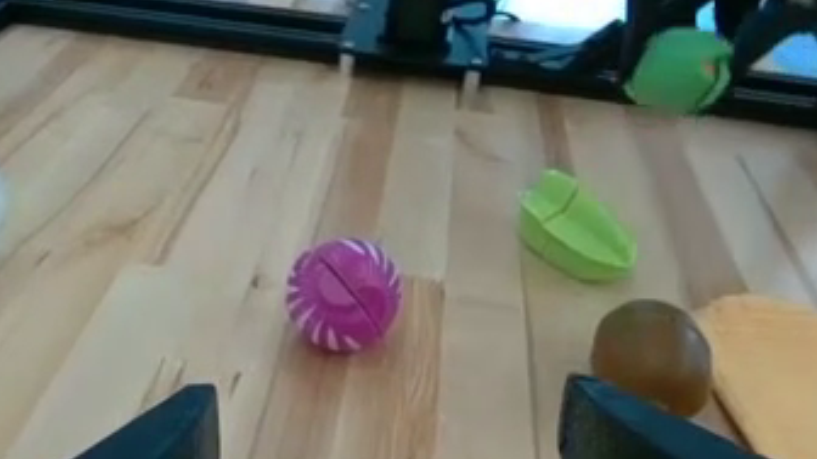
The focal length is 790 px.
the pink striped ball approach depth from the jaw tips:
24.8 cm
